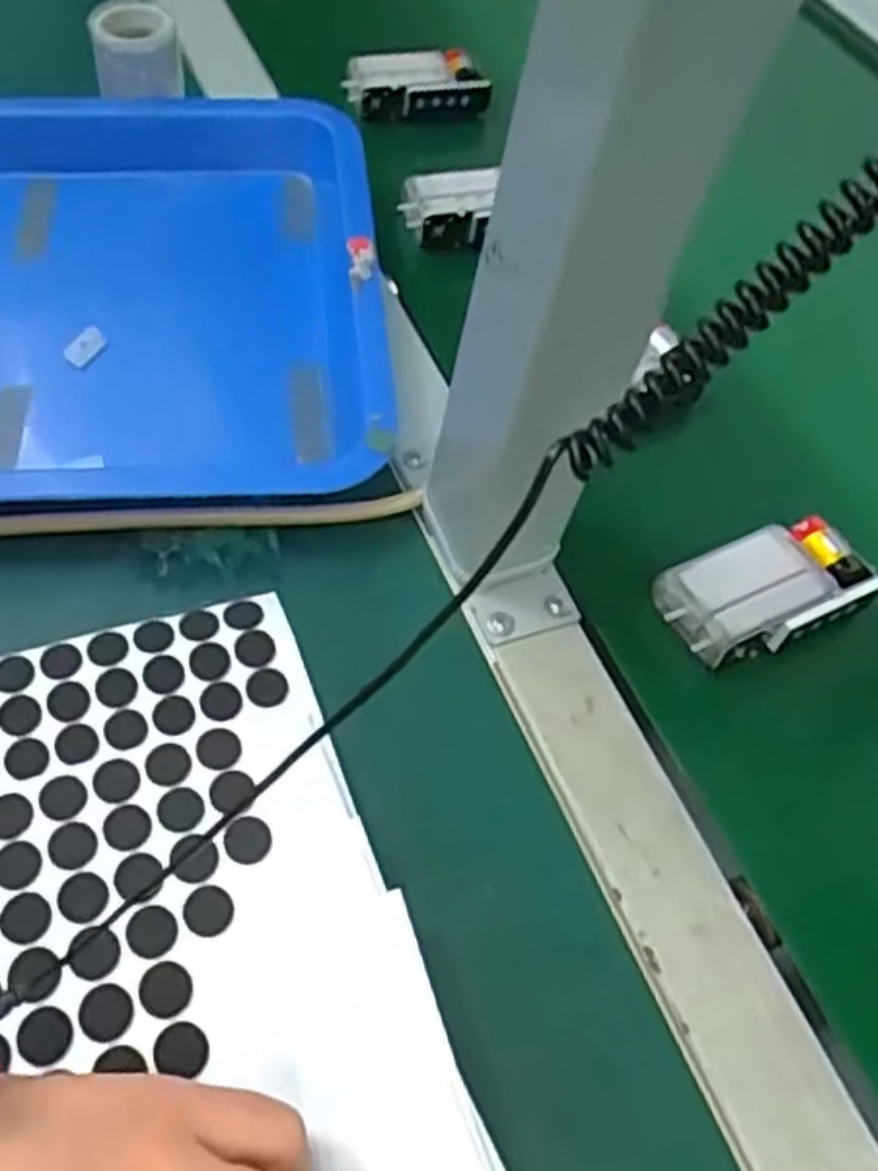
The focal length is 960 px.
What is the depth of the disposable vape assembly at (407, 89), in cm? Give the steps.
Opposite edges: (344, 90), (491, 81)
True size ≈ 8.8 cm
Size in the image = √((491 − 344)² + (90 − 81)²) = 147 px
Depth = focal length × true size ÷ size in the image = 960 × 8.8 ÷ 147 = 57.5 cm
